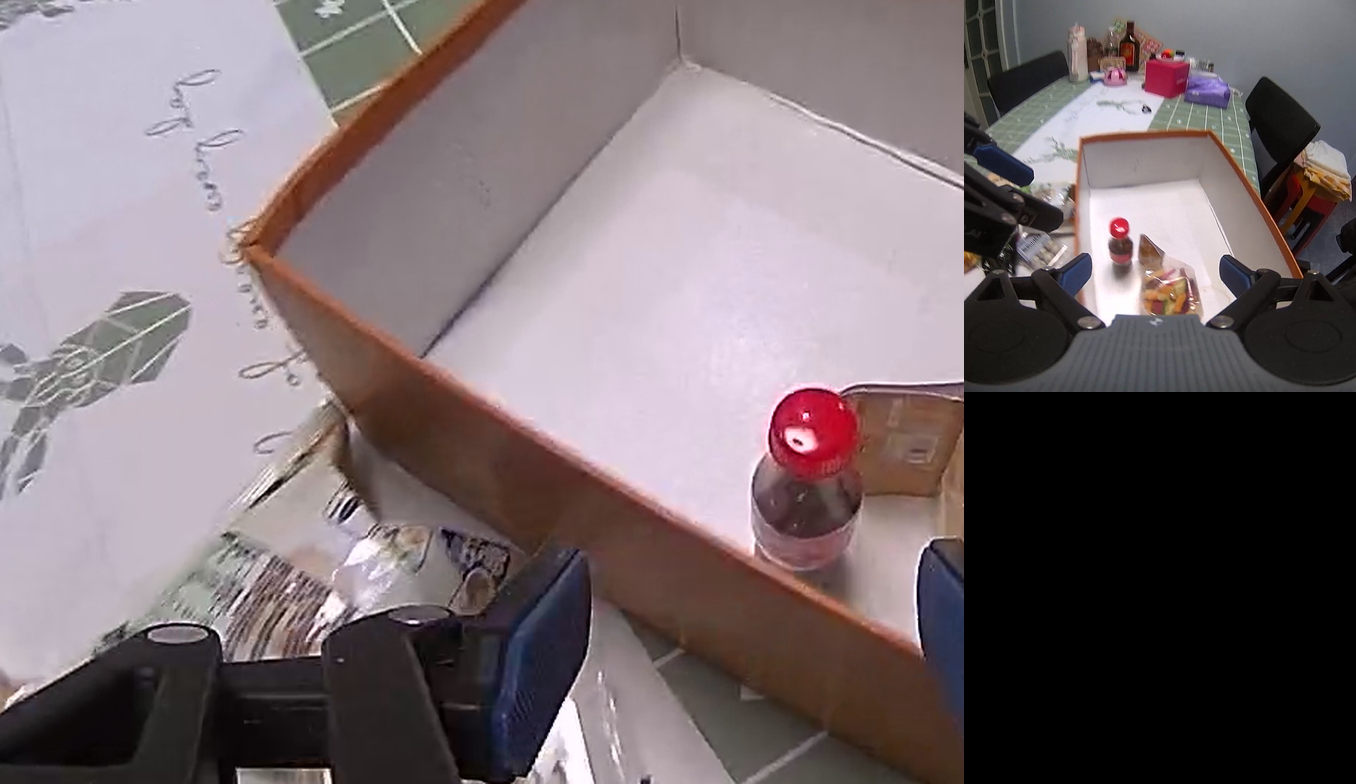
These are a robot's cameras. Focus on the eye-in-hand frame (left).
the small red-capped bottle at (807, 487) camera range: 26.7 centimeters.
farther from lens, the brown packet at (906, 438) or the surface at (73, 378): The surface at (73, 378).
depth to the surface at (137, 366): 44.0 centimeters.
